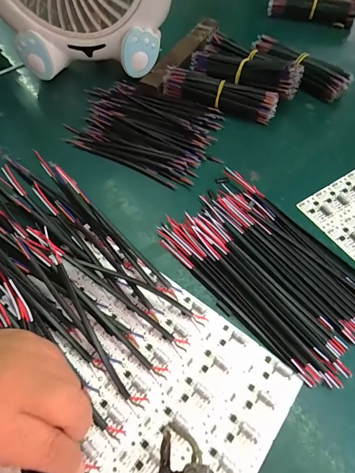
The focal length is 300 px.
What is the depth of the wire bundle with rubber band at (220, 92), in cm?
39.2
